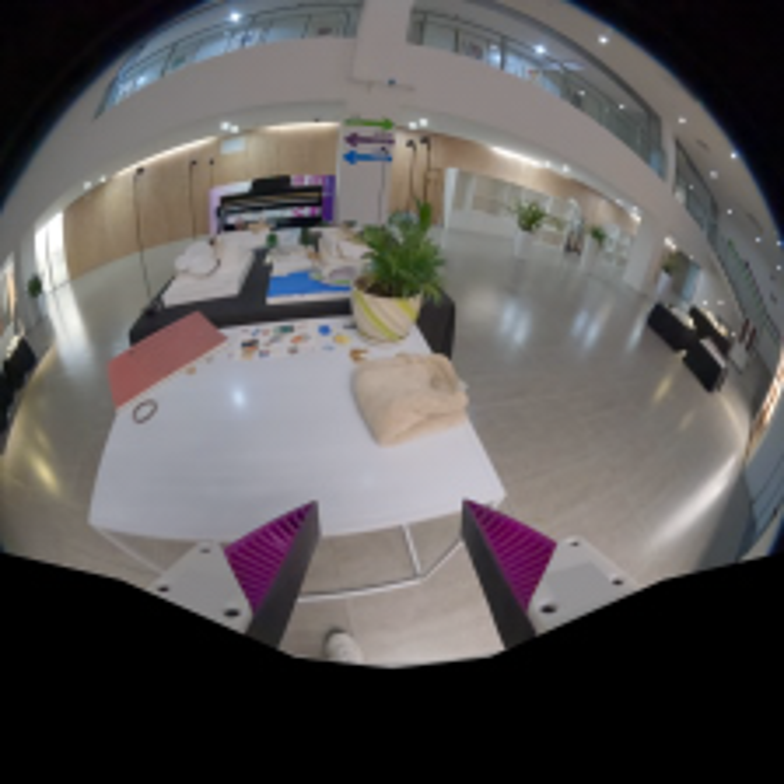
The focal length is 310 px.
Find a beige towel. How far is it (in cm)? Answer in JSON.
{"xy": [400, 397], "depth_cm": 56.3}
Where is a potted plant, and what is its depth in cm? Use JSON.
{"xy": [400, 274], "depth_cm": 61.5}
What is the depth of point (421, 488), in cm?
49.8
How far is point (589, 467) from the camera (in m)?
1.550
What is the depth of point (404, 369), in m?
0.663
